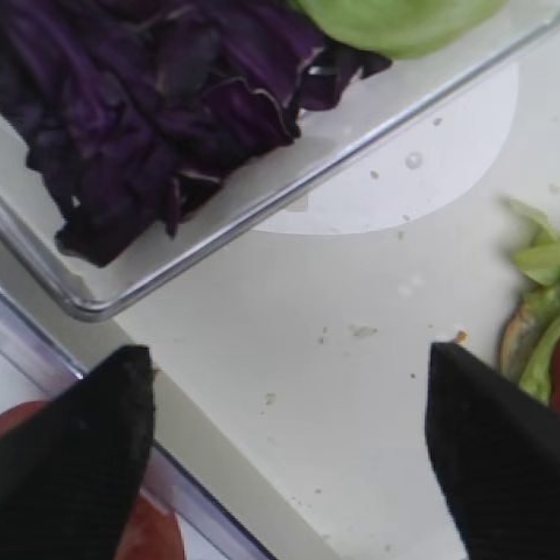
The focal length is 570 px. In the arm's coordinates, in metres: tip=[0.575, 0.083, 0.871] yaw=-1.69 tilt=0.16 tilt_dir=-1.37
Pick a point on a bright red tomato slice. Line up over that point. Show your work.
Bright red tomato slice: pixel (152, 537)
Where the gripper would land: (252, 258)
Error right in the image ≈ -0.039 m
Error up in the image ≈ -0.086 m
Image right, in the arm's axes = (cos(yaw), sin(yaw)) = (cos(-1.69), sin(-1.69)) = (-0.119, -0.993)
Image up, in the arm's axes = (-sin(yaw), cos(yaw)) = (0.993, -0.119)
Move = error right · image right + error up · image up = -0.039 · (-0.119, -0.993) + (-0.086) · (0.993, -0.119) = (-0.081, 0.049) m
Goal = tip + move = (0.575, 0.083) + (-0.081, 0.049) = (0.494, 0.132) m
Length of the move = √((-0.081)² + 0.049²) = 0.095 m
Lined up to begin with (within 0.02 m)? 0.095 ≥ 0.02, so no
